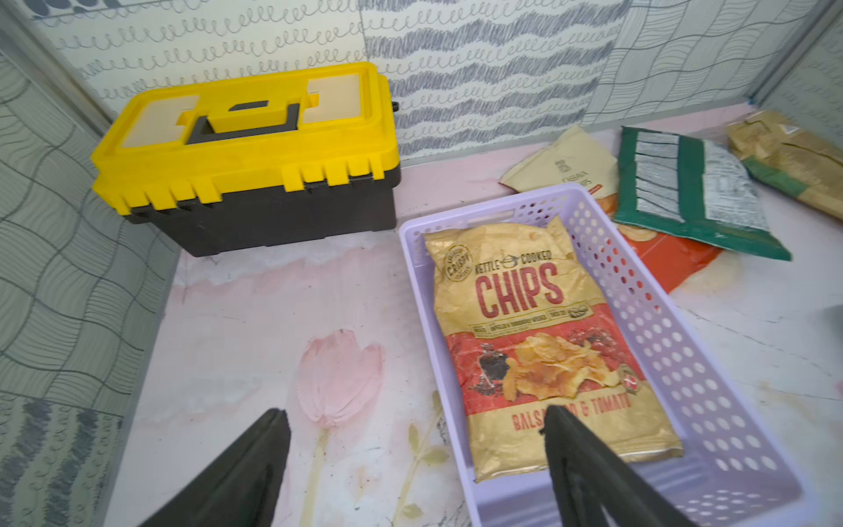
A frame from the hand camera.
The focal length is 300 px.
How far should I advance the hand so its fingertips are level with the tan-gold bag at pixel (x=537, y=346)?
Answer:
Estimated 0.186 metres.
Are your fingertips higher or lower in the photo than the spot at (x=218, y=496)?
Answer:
In the photo, the fingertips appear higher than the spot at (x=218, y=496).
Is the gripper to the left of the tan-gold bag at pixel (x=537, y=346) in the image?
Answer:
Yes
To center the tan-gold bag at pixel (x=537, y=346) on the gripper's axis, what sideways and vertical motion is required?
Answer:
It's 0.133 metres right and 0.142 metres down in the gripper's frame.
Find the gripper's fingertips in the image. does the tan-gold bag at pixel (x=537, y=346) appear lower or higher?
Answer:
In the image, the tan-gold bag at pixel (x=537, y=346) appears higher than the gripper's fingertips.
